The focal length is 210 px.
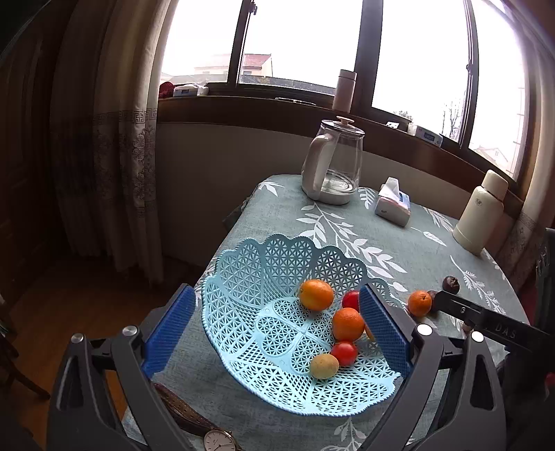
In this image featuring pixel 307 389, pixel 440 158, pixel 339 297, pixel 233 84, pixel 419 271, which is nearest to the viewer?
pixel 307 389

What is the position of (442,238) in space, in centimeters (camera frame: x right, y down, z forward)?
(45.7, 3.0, 45.5)

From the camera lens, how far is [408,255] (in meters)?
0.37

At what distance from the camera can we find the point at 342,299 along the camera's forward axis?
237mm

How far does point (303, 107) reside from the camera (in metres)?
0.65

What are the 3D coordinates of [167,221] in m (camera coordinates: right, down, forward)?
(-0.560, -0.029, 1.006)

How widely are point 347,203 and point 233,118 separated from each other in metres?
0.51

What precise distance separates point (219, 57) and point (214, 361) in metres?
1.03

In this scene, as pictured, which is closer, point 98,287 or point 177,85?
point 177,85

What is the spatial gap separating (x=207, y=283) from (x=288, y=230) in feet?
0.72

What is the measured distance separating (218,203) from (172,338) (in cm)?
85.2

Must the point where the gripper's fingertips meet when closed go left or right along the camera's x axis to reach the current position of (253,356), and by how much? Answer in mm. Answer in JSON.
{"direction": "left", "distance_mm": 20}

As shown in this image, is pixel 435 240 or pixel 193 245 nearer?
pixel 435 240

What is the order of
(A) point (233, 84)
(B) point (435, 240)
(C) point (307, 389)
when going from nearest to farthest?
1. (C) point (307, 389)
2. (B) point (435, 240)
3. (A) point (233, 84)

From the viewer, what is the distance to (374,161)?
0.69m

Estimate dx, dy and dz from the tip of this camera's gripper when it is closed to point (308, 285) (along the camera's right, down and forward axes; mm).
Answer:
(38, 32, 108)

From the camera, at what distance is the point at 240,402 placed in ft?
0.46

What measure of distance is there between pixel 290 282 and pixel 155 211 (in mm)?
837

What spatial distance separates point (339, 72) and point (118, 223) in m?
1.18

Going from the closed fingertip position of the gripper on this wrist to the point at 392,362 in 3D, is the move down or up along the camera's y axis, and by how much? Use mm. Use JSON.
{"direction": "down", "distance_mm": 24}

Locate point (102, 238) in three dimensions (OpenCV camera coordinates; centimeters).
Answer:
(-106.0, 6.7, 99.6)

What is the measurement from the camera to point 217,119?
0.72 meters

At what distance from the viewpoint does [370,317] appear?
0.10 m

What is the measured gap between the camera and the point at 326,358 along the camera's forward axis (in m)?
0.17

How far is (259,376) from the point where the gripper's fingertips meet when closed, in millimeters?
90

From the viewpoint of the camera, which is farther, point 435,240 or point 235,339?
point 435,240

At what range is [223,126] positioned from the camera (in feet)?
2.39
